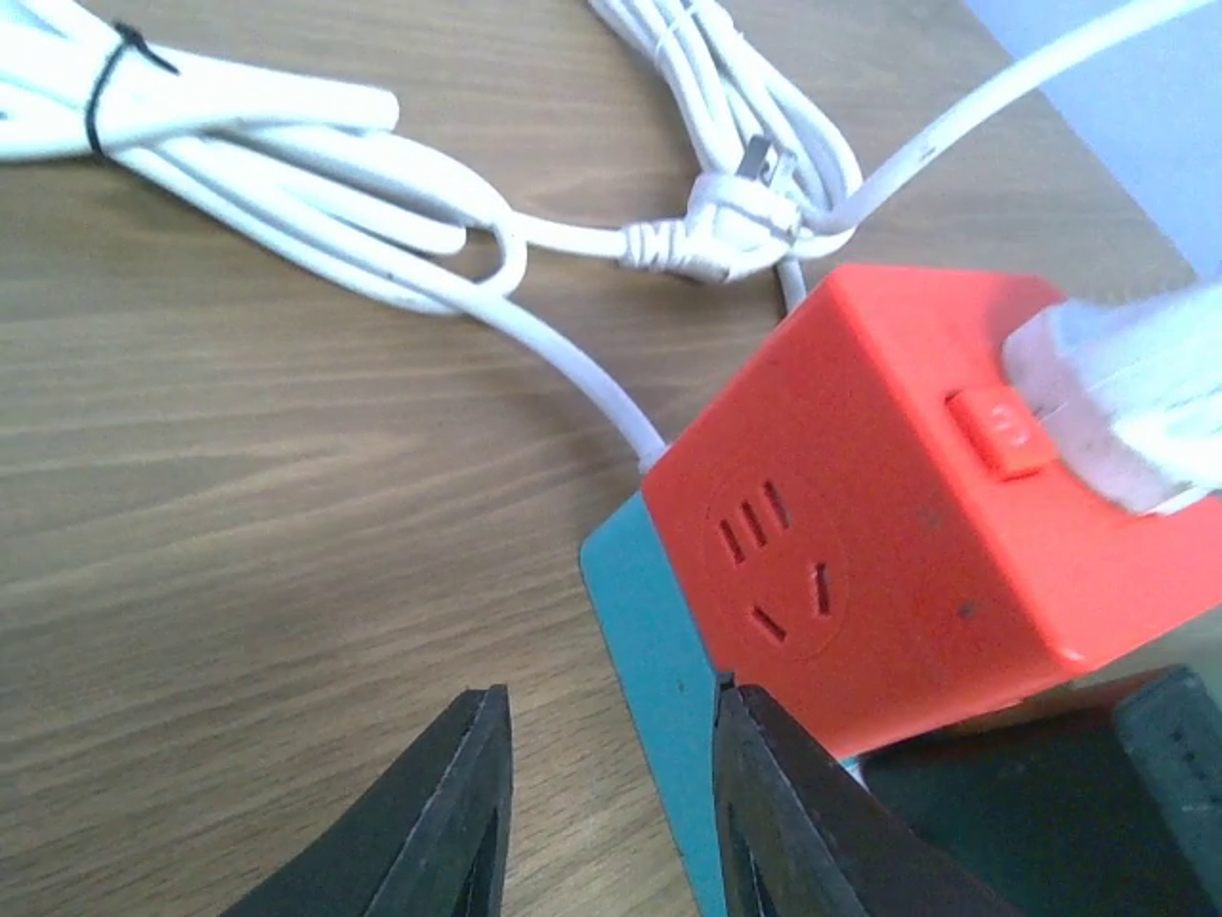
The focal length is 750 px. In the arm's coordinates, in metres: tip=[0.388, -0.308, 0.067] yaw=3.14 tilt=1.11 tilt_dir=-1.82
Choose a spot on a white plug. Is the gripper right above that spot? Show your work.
White plug: at (1129, 396)
Spot straight below the gripper: (487, 808)
Gap right in the image ≈ 0.047 m
Gap up in the image ≈ 0.033 m
Image right, in the arm's axes = (cos(yaw), sin(yaw)) = (cos(3.14), sin(3.14)) = (-1.000, 0.002)
Image up, in the arm's axes = (-sin(yaw), cos(yaw)) = (-0.002, -1.000)
Move = gap right × image right + gap up × image up = 0.047 × (-1.000, 0.002) + 0.033 × (-0.002, -1.000) = (-0.047, -0.033) m
New position = tip + move = (0.388, -0.308) + (-0.047, -0.033) = (0.341, -0.341) m
Distance to move = √((-0.047)² + (-0.033)²) = 0.057 m
Lined up (within 0.02 m)? 0.057 ≥ 0.02, so no
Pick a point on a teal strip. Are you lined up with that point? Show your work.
Teal strip: at (650, 631)
Spot straight below the gripper: (487, 808)
Gap right in the image ≈ 0.023 m
Gap up in the image ≈ 0.030 m
Image right, in the arm's axes = (cos(yaw), sin(yaw)) = (cos(3.14), sin(3.14)) = (-1.000, 0.002)
Image up, in the arm's axes = (-sin(yaw), cos(yaw)) = (-0.002, -1.000)
Move = gap right × image right + gap up × image up = 0.023 × (-1.000, 0.002) + 0.030 × (-0.002, -1.000) = (-0.023, -0.030) m
New position = tip + move = (0.388, -0.308) + (-0.023, -0.030) = (0.365, -0.338) m
Distance to move = √((-0.023)² + (-0.030)²) = 0.038 m
Lined up (within 0.02 m)? 0.038 ≥ 0.02, so no
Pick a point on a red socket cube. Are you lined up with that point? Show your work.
Red socket cube: at (898, 518)
Spot straight below the gripper: (487, 808)
Gap right in the image ≈ 0.025 m
Gap up in the image ≈ 0.022 m
Image right, in the arm's axes = (cos(yaw), sin(yaw)) = (cos(3.14), sin(3.14)) = (-1.000, 0.002)
Image up, in the arm's axes = (-sin(yaw), cos(yaw)) = (-0.002, -1.000)
Move = gap right × image right + gap up × image up = 0.025 × (-1.000, 0.002) + 0.022 × (-0.002, -1.000) = (-0.025, -0.022) m
New position = tip + move = (0.388, -0.308) + (-0.025, -0.022) = (0.363, -0.330) m
Distance to move = √((-0.025)² + (-0.022)²) = 0.033 m
Lined up (within 0.02 m)? 0.033 ≥ 0.02, so no
